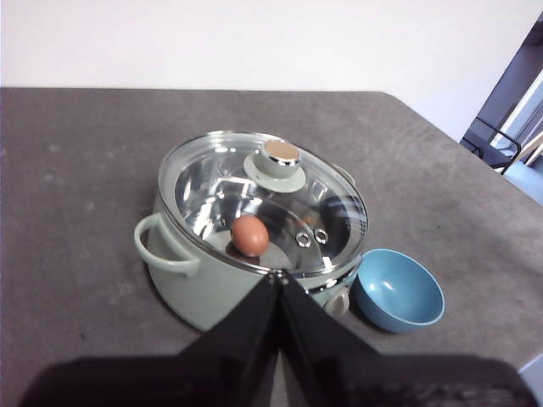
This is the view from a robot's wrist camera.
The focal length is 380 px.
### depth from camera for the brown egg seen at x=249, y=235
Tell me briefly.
About 18.5 in from the camera.

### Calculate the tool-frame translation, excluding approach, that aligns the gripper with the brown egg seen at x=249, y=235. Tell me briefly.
Move 1.4 in left and 5.1 in down.

